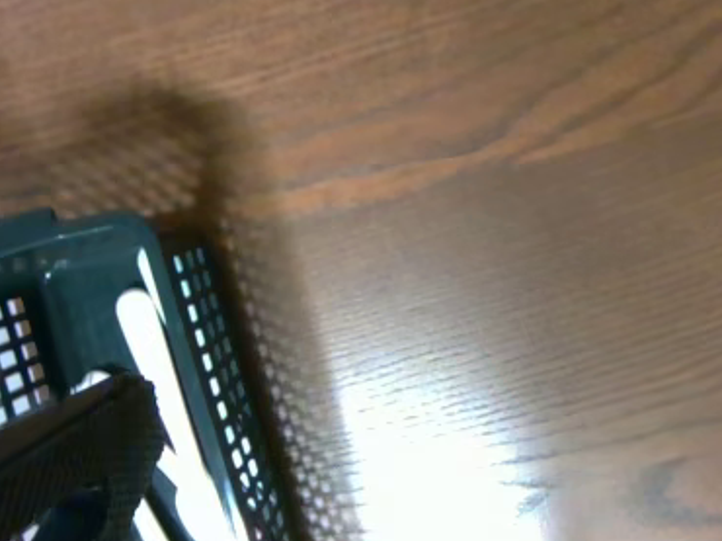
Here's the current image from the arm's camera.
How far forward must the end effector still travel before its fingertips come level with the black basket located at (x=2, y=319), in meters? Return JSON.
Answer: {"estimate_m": 0.196}
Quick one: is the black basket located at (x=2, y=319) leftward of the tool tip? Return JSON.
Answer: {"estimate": true}
